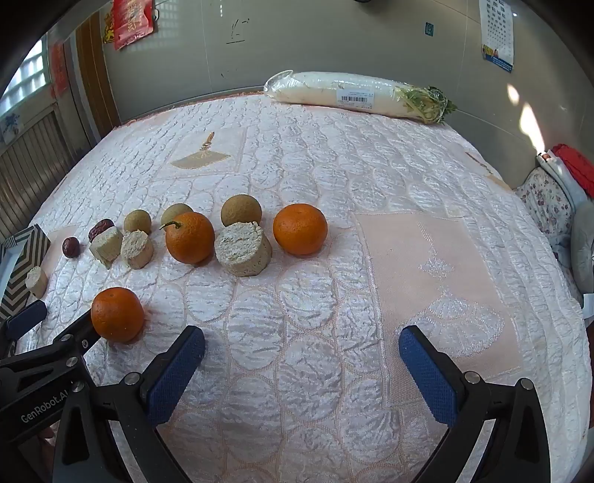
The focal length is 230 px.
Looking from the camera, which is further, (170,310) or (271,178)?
(271,178)

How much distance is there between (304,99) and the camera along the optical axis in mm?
315

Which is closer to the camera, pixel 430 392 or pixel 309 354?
pixel 430 392

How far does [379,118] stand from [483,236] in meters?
0.265

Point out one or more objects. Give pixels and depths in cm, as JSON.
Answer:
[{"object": "cane chunk", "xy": [243, 248], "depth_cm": 12.3}, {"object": "wrapped white radish", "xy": [356, 93], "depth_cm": 28.2}]

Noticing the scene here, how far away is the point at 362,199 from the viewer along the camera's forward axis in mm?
176

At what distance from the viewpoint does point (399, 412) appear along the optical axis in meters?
0.086

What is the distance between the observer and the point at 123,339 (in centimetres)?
9.8

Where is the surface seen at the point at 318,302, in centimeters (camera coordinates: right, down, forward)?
(1.1, 2.1, 12.3)

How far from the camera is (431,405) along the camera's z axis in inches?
2.54

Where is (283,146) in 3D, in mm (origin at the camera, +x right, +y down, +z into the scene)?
(-16, -133, 235)

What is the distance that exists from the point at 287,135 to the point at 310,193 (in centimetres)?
13.0

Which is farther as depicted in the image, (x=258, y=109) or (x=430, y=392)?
(x=258, y=109)

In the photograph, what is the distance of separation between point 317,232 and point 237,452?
12.4 cm

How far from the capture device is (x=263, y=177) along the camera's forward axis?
0.194 meters

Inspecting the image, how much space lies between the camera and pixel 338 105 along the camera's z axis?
0.311 m

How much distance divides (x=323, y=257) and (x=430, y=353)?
0.278ft

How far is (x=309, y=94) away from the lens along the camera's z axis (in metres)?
0.304
